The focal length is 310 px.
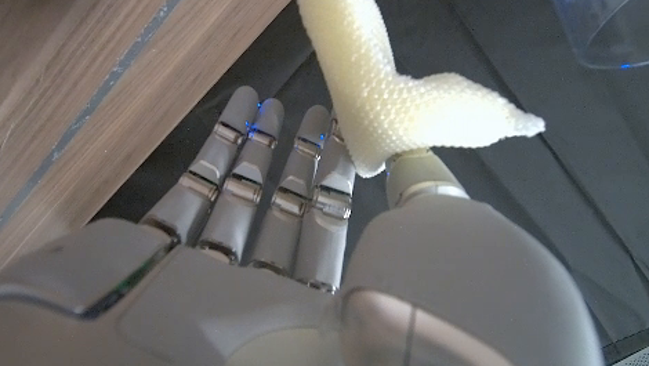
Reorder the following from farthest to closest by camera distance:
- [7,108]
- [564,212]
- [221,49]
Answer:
[564,212] → [221,49] → [7,108]

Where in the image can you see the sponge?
(396, 83)

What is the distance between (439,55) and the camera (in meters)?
0.522

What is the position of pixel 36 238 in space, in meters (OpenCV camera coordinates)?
(-0.450, 0.079, 0.427)

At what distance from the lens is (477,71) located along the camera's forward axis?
527mm

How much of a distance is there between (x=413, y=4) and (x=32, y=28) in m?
0.484

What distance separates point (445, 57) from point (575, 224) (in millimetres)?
359

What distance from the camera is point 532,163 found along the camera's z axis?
1.852 feet

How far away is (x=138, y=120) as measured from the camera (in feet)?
1.309

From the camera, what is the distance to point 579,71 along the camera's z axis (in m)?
0.528

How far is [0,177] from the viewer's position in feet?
0.839

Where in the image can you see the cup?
(642, 0)

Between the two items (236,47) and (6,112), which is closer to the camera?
(6,112)

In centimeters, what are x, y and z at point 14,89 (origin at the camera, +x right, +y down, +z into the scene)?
(-22.1, -6.2, 19.7)

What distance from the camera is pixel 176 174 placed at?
0.575 meters

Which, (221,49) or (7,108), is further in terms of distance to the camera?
(221,49)

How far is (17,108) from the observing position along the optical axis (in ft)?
0.696

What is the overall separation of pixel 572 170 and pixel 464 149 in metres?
0.177

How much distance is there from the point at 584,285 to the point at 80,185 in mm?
875
